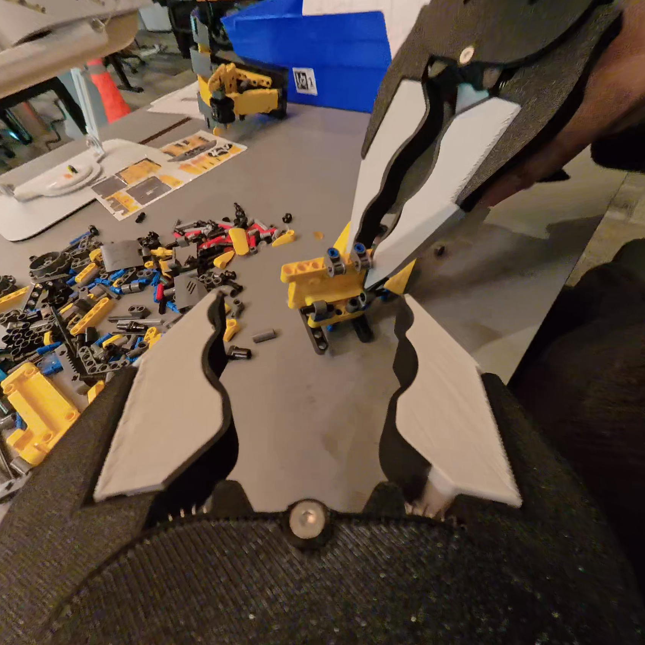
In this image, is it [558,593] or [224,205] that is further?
[224,205]

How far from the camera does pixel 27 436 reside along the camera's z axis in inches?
7.54

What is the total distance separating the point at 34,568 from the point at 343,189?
13.22 inches

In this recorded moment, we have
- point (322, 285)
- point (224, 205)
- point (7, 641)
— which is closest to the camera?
point (7, 641)

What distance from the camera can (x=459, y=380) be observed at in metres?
0.087

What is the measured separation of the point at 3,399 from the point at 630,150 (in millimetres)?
439

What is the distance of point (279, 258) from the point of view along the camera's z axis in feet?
0.891

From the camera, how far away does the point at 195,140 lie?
0.454 meters

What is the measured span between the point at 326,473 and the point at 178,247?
0.793 ft

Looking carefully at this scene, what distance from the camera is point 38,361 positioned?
0.232m

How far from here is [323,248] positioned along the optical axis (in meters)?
0.272

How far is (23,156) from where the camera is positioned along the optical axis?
271.2 centimetres

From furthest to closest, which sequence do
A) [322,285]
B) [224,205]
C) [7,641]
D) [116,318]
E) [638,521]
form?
[224,205]
[116,318]
[322,285]
[638,521]
[7,641]

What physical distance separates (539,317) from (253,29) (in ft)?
1.733

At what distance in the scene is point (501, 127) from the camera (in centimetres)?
13.0

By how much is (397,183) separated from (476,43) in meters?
0.063

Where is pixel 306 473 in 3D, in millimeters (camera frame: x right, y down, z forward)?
(-9, 81, 163)

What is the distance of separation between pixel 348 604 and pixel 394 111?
19.7cm

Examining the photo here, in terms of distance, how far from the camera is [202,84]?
40.8 centimetres

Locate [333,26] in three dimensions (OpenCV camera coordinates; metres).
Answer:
(0.012, -0.351, 0.368)

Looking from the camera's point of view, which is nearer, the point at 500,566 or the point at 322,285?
the point at 500,566

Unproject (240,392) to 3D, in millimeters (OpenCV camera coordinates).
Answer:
(-54, 45, 197)
